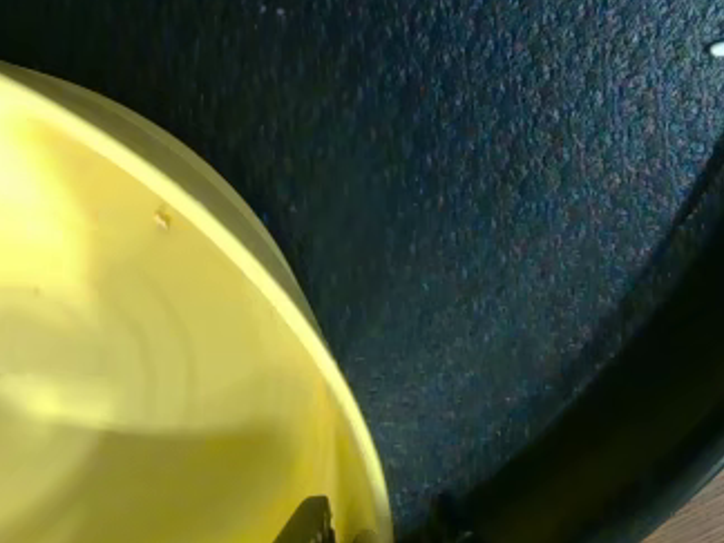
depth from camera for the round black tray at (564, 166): 113 mm.
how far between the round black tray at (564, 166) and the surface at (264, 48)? 49 mm.
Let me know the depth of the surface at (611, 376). 127 mm.
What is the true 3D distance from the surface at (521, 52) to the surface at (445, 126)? 15 mm.
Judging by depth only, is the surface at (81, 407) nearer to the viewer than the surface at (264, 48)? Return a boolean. False
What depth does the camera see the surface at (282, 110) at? 109 mm.
